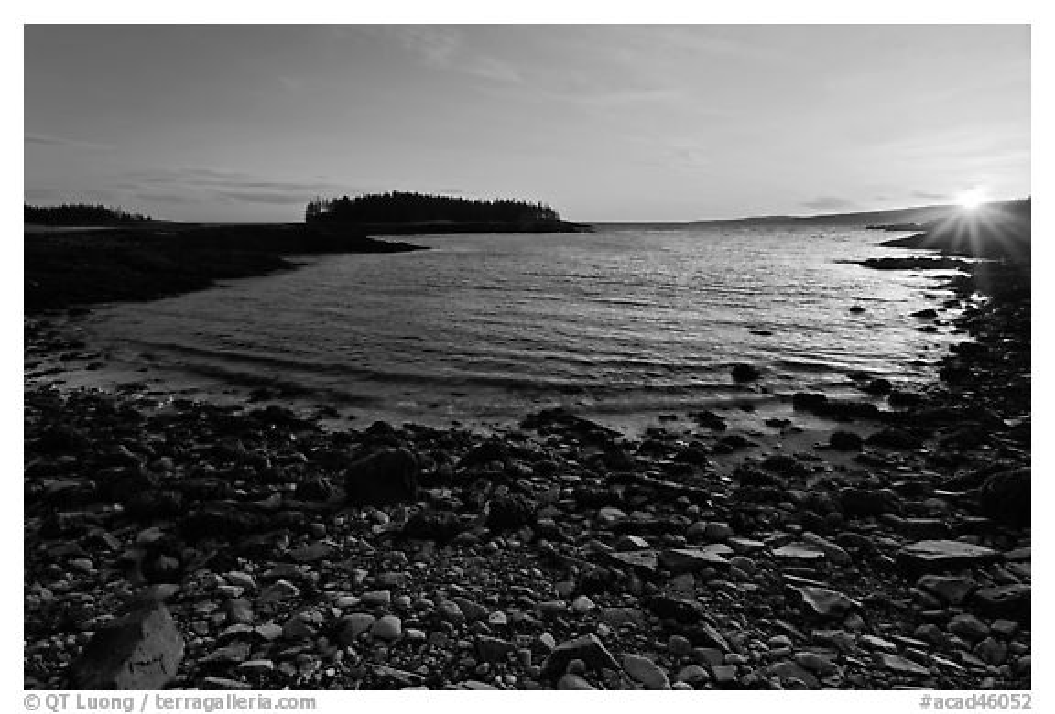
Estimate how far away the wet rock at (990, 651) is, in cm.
416.8
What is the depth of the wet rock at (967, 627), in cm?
437.9
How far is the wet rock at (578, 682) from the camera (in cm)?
382.2
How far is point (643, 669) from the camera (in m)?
3.928
